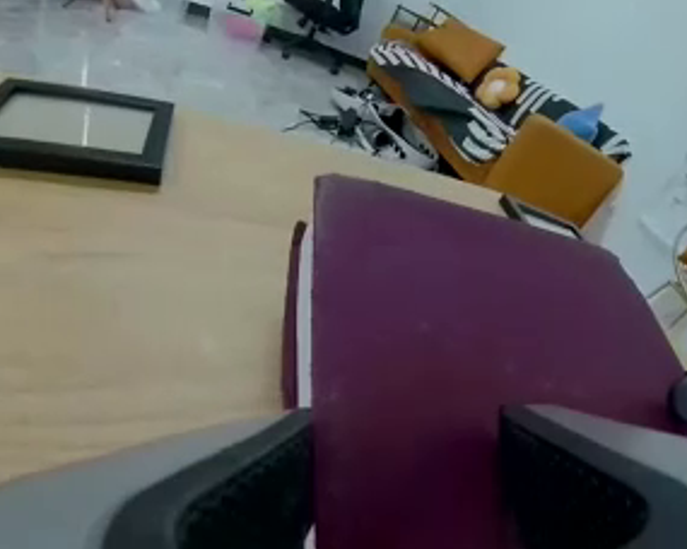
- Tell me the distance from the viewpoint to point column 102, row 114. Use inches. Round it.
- That's 11 in.
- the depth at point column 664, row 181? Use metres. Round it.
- 1.06 m, roughly.
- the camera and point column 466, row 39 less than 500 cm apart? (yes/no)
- Yes
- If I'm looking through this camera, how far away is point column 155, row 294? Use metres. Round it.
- Maybe 0.21 m.
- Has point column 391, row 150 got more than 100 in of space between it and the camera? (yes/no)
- No
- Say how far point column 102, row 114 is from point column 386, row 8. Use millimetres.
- That's roughly 3626 mm.
